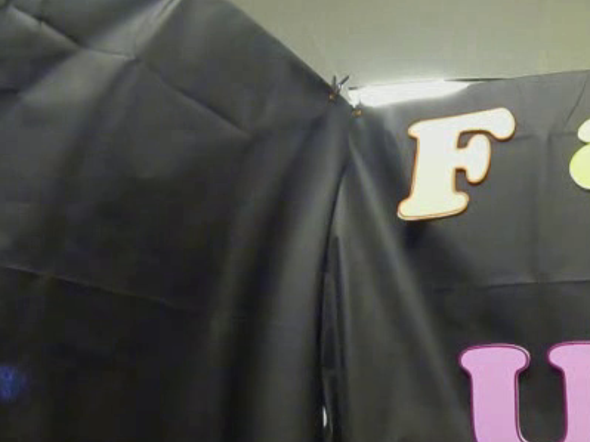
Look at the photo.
1. Can you tell me whether the spot at pixel (493, 286) or the spot at pixel (442, 34) is closer to the camera?
The spot at pixel (493, 286) sits closer.
2. Could you estimate how far the spot at pixel (318, 200) is from the camera? A rough figure will do.
It's roughly 110 cm from the lens.
3. Tell me how far it is between the spot at pixel (442, 34) and the spot at pixel (365, 22). A rough figure will do.
Just about 38 cm.
